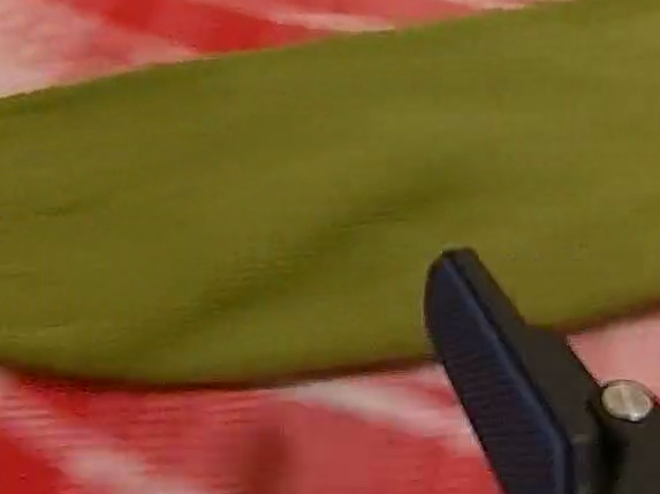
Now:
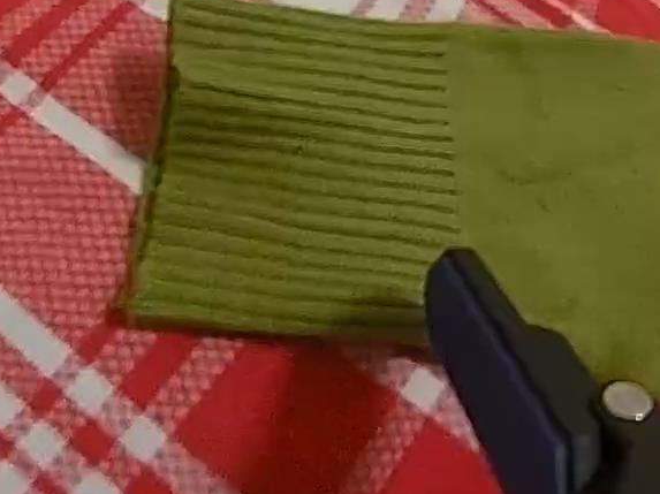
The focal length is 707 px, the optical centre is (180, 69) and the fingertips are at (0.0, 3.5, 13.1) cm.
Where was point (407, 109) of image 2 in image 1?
out of view
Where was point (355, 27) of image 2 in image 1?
out of view
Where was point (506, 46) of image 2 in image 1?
[56, 104]
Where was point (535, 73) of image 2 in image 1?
[81, 118]
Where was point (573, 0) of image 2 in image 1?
[173, 32]
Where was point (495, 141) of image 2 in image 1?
[34, 184]
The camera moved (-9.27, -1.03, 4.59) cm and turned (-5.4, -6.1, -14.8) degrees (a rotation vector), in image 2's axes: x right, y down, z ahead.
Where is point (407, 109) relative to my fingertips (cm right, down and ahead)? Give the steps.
In image 1: out of view, so can't triangulate
Estimated depth ≈ 14.6 cm
Right of the camera ≈ 4.9 cm
Down from the camera ≈ 0.9 cm
From the fingertips = (right, down, depth) − fingertips = (4.9, 0.9, 14.6) − (0.0, 3.5, 13.1) = (4.9, -2.6, 1.5) cm
Between the fingers? no
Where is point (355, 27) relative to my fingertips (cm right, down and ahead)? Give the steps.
In image 1: out of view, so can't triangulate
Estimated depth ≈ 15.5 cm
Right of the camera = (x − centre x) × depth / focal length = (355 − 180) × 15.5 / 707 = 3.8 cm
Down from the camera = (y − centre y) × depth / focal length = (27 − 69) × 15.5 / 707 = -0.9 cm
From the fingertips = (right, down, depth) − fingertips = (3.8, -0.9, 15.5) − (0.0, 3.5, 13.1) = (3.8, -4.4, 2.4) cm
Between the fingers? no
